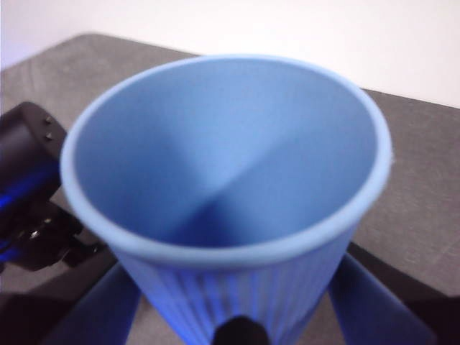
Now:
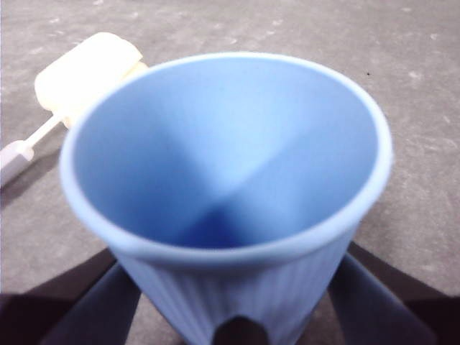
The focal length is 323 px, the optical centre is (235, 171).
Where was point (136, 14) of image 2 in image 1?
hidden
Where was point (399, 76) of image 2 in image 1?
hidden
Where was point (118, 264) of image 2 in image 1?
on the gripper
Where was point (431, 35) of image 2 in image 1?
hidden
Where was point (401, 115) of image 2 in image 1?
hidden
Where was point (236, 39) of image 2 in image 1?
hidden
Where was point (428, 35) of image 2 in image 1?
hidden
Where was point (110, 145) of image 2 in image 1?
moved
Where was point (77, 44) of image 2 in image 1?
hidden
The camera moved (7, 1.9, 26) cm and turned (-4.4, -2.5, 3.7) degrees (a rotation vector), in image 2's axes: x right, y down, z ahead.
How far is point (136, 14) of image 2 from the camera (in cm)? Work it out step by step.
Match in image 1: hidden, so can't triangulate
Estimated depth ≈ 41.2 cm
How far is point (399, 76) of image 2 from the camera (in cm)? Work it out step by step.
Match in image 1: hidden, so can't triangulate
Estimated depth ≈ 28.8 cm
